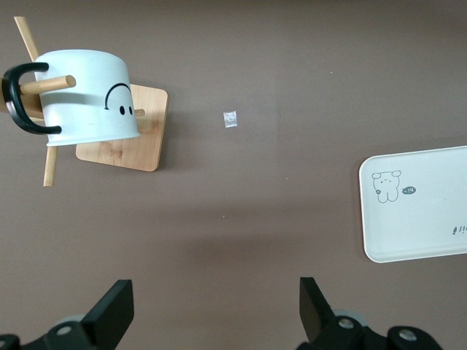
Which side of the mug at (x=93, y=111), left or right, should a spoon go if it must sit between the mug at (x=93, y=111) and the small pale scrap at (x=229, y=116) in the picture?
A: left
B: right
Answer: B: right
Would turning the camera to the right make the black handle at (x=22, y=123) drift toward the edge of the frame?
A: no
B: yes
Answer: B: yes
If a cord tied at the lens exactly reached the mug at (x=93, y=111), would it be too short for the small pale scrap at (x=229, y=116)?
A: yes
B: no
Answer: A: yes
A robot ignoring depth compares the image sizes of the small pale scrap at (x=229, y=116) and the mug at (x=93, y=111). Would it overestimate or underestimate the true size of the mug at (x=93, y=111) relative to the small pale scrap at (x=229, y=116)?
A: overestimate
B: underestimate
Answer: A: overestimate
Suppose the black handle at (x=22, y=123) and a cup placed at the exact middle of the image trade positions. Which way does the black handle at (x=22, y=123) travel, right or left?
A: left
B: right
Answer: B: right
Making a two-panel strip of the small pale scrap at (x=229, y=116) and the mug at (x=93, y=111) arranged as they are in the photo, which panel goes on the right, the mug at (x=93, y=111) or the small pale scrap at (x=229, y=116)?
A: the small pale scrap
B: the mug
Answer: A: the small pale scrap
